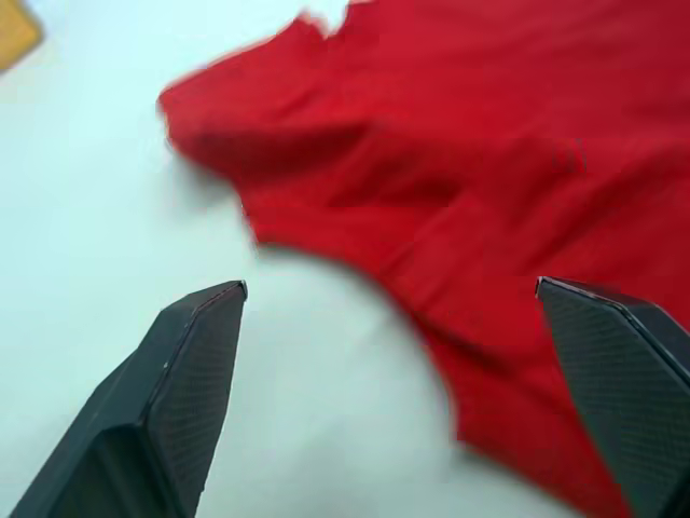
Operator: How far away does point (x=402, y=266) sit from the point where this was shot? [inches] Roughly is fine.
Robot: 6in
Operator: At which pixel can you see the t-shirt, and how far away, in inches? If something is missing from the image, reply none.
Robot: (x=453, y=162), 7in
